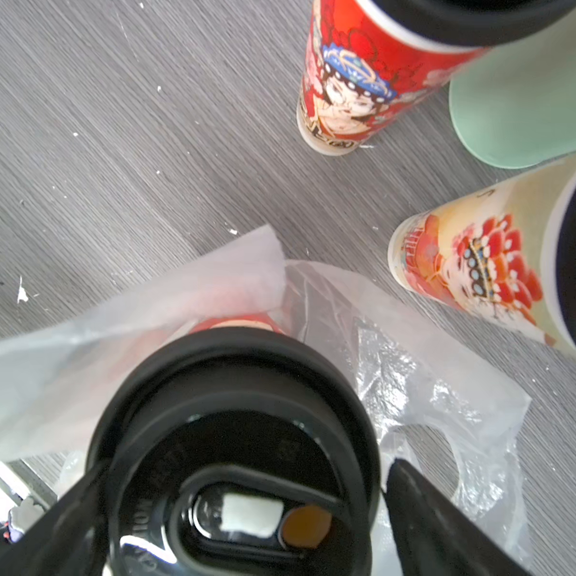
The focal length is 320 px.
(1) What move in the plane normal to the approach direction makes the tool tip face the cup seen at <388, 51> head-on, in millimeters? Use a full sentence.
Solution: The planar move that aligns the end effector with the cup seen at <388, 51> is 40 mm right and 105 mm up.
(2) Tell me how far the end effector's fingertips are from the lid seen at <458, 22>. (Unit: millimeters) Use a full sentence.
Solution: The straight-line distance between the gripper tips and the lid seen at <458, 22> is 127 mm.
(3) How far should the end effector advance along its axis to be level with the cup seen at <388, 51>, in millimeters? Use a full sentence.
Solution: For the fingertips to be even with the cup seen at <388, 51>, the arm must advance 60 mm.
